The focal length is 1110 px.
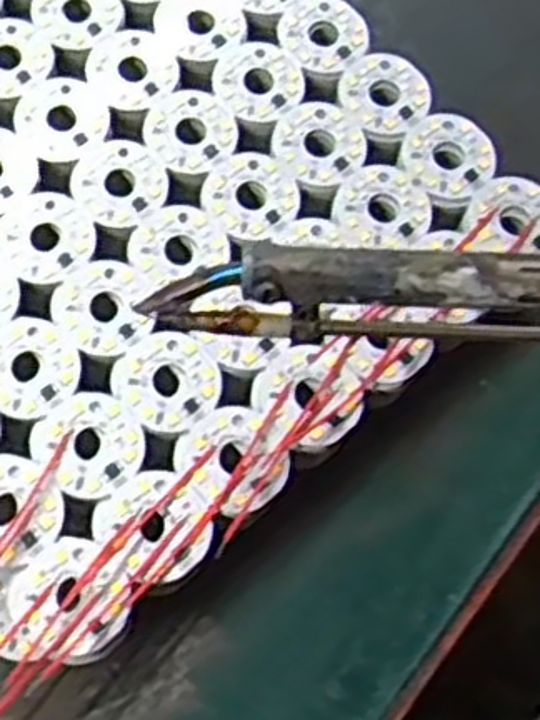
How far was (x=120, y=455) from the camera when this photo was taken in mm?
334

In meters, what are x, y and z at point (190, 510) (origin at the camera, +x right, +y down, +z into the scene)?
(-0.024, 0.044, 0.332)

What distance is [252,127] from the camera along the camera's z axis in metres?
0.375

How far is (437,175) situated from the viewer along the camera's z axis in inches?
14.80

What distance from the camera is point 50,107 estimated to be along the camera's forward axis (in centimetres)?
36.6

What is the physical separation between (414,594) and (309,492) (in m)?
0.045

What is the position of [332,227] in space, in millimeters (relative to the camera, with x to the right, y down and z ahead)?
(20, -44, 367)

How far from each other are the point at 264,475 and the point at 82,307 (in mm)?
77

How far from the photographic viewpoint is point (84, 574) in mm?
323

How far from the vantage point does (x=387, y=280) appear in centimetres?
25.2

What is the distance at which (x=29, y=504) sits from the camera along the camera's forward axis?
0.326m

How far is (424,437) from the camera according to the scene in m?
0.391

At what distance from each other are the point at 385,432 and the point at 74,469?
0.113 meters

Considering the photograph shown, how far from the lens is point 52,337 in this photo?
1.121ft

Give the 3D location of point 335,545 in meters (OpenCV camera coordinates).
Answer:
(0.020, 0.059, 0.367)
